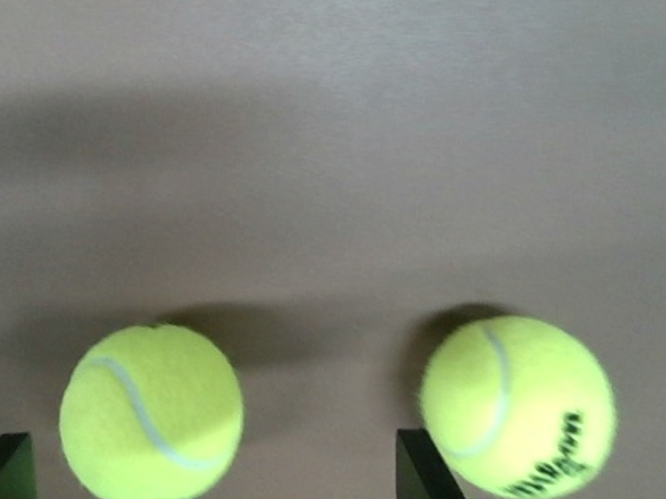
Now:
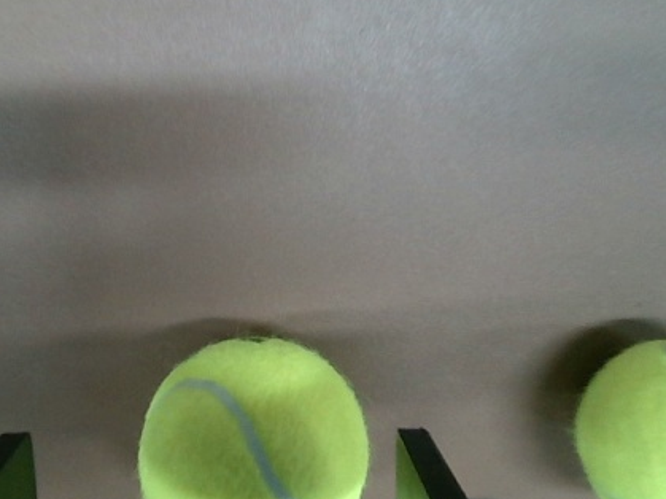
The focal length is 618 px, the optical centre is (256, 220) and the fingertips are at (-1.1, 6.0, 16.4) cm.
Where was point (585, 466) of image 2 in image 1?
[427, 422]
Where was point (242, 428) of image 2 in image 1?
[131, 396]
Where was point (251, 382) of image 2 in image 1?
[139, 359]
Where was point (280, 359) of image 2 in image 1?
[165, 340]
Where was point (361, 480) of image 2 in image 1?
[235, 435]
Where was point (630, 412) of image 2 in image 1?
[452, 377]
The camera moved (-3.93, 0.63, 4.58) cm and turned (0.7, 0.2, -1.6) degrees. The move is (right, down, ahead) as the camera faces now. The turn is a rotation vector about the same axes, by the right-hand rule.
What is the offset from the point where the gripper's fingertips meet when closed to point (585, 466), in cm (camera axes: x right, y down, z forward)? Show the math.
In image 1: (427, 422)
Lens distortion: small
Corrected for the turn = (427, 422) rotated by (-0.7, -0.2, 1.6) degrees = (420, 435)
Disparity in x = 420 − 585 = -165 px
Pixels from centre = 420 − 256 = 164 px
Depth = (focal length × move right − pixels from centre × move ahead) ÷ disparity = (618 × (-3.93) − 164 × 4.58) ÷ (-165) = (-2428.74 − 751.12) ÷ (-165) = -3179.86 ÷ (-165) = 19.3 cm
Right of the camera ≈ 10.4 cm
Down from the camera ≈ 7.8 cm
From the fingertips = (right, down, depth) − fingertips = (10.4, 7.8, 19.3) − (-1.1, 6.0, 16.4) = (11.5, 1.8, 2.9) cm
Between the fingers? no
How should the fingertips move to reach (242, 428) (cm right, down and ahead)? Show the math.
In image 1: (131, 396)
Lens distortion: small
Corrected for the turn = (131, 396) rotated by (-0.7, -0.2, 1.6) degrees = (123, 401)
Disparity in x = 123 − 242 = -119 px
Pixels from centre = 123 − 256 = -133 px
Depth = (focal length × move right − pixels from centre × move ahead) ÷ disparity = (618 × (-3.93) − (-133) × 4.58) ÷ (-119) = (-2428.74 − (-609.14)) ÷ (-119) = -1819.6 ÷ (-119) = 15.3 cm
Right of the camera = (x − centre x) × depth ÷ focal length = (242 − 256) × 15.3 ÷ 618 = -0.3 cm
Down from the camera = (y − centre y) × depth ÷ focal length = (428 − 220) × 15.3 ÷ 618 = 5.1 cm
From the fingertips = (right, down, depth) − fingertips = (-0.3, 5.1, 15.3) − (-1.1, 6.0, 16.4) = (0.8, -0.9, -1.1) cm
Between the fingers? yes
